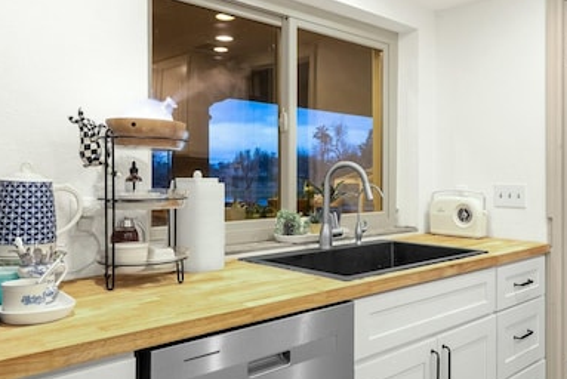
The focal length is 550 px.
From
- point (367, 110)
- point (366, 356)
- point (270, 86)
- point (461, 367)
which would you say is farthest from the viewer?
point (367, 110)

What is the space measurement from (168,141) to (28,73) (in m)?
0.41

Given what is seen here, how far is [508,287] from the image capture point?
7.09ft

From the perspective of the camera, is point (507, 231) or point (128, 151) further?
point (507, 231)

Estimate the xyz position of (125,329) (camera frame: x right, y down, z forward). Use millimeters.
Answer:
(-316, 281, 1152)

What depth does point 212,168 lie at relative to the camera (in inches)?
88.2

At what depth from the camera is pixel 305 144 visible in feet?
8.38

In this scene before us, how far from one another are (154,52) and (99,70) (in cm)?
42

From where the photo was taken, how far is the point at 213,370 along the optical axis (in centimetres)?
127

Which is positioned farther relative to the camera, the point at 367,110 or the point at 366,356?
the point at 367,110

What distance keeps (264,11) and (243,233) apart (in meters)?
0.95

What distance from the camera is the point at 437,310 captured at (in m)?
1.85

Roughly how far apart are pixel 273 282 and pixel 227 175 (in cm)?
77

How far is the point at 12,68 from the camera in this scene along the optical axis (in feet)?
5.10

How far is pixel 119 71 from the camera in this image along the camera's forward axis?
1744 mm

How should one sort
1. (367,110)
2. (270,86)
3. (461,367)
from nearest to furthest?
(461,367) → (270,86) → (367,110)

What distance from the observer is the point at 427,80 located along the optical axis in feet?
9.23

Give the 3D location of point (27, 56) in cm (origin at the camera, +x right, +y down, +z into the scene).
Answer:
(-70, -37, 158)

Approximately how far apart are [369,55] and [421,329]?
159 centimetres

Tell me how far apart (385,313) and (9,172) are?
1.14m

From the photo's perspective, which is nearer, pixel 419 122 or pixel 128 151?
pixel 128 151

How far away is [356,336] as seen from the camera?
5.21ft

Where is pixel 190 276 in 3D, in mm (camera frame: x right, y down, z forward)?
(-282, 265, 1729)
